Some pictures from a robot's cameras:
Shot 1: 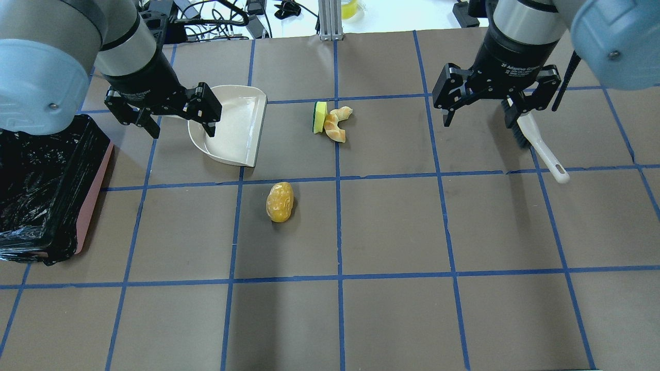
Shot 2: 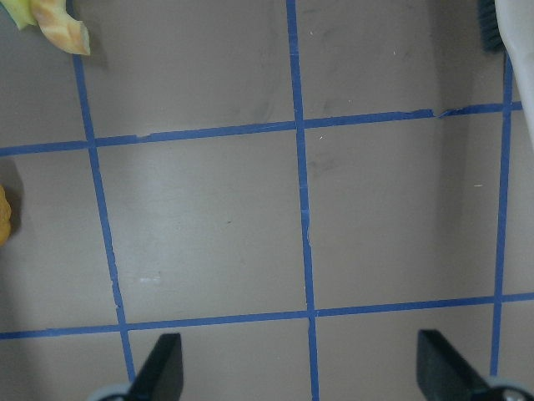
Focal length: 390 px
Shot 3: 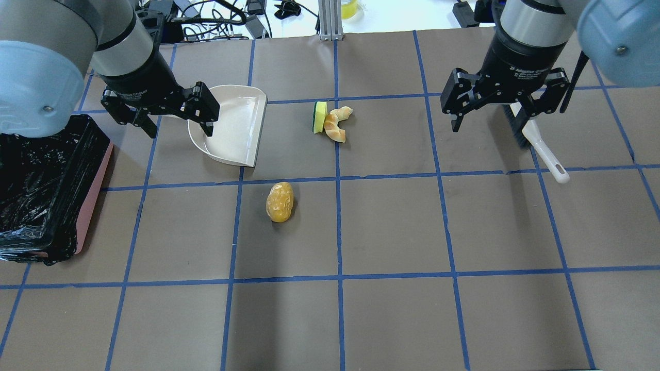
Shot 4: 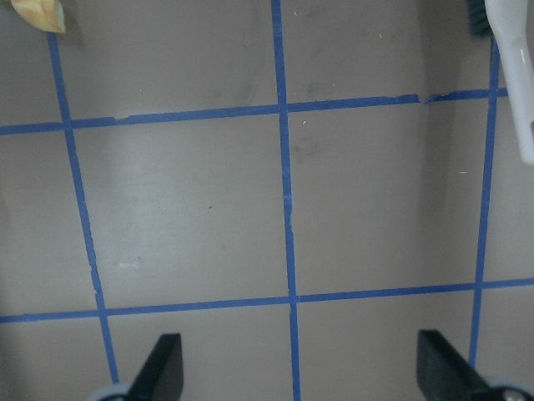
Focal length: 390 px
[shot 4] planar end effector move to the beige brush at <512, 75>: 9 inches to the right / 6 inches up.
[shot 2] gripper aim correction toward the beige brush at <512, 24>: 9 inches to the right / 8 inches up.
